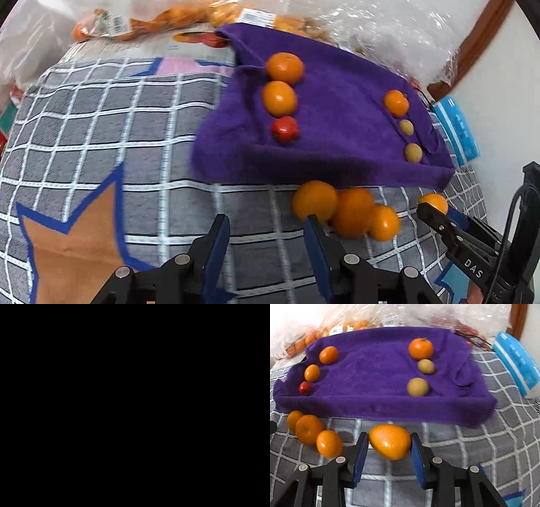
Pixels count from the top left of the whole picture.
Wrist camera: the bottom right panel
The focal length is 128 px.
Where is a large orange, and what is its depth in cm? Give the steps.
Pixel: (389, 441)
Edge pixels: (385, 458), (392, 424)
Size in pixels = sqrt((392 - 385)**2 + (458 - 424)**2) = 35 px
True size ~ 3.0 cm
Depth = focal length * true size / size in pixels = 128 * 3.0 / 35 = 11.0 cm
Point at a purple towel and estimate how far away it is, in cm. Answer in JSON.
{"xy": [370, 378], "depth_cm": 20.3}
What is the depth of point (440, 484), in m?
0.06
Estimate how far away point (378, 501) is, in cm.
10.3
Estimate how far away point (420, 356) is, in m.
0.20
